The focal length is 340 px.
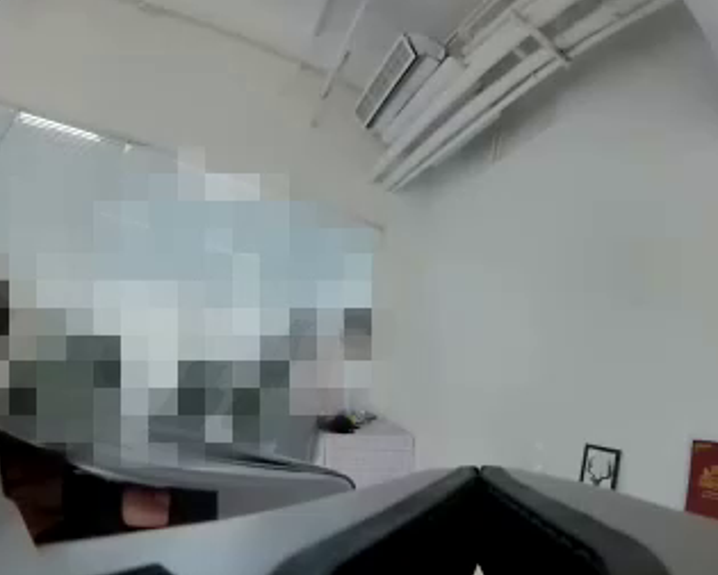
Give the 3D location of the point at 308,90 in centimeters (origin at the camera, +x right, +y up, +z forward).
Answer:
(-52.8, 173.9, 300.0)

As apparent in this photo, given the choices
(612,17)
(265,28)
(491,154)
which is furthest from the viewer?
(265,28)

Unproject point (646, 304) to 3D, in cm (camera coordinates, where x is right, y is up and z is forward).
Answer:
(96.5, -5.2, 89.8)

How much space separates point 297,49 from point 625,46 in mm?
2509

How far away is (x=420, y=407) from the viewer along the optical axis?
2.25 meters

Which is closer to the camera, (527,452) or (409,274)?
(527,452)

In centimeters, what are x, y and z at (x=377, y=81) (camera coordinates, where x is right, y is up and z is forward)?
(5.0, 138.2, 219.0)

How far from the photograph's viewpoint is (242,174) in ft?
9.16

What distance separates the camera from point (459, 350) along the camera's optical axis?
77.75 inches

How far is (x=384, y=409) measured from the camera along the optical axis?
2.75 meters

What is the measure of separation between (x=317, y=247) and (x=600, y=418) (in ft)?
7.88

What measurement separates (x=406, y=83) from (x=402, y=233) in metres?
1.33

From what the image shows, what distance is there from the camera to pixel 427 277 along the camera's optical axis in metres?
2.65

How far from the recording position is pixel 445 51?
1.81 metres

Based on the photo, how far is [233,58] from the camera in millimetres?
2828

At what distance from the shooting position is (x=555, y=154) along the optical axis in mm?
1580

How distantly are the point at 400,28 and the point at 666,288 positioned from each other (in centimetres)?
243.3

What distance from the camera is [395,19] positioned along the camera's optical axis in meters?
2.13

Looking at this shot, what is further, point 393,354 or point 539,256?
point 393,354

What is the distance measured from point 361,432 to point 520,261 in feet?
4.92

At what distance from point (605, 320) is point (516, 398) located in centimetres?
57.8

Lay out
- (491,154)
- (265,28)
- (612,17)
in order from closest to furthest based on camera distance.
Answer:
(612,17) → (491,154) → (265,28)

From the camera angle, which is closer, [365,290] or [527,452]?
[527,452]
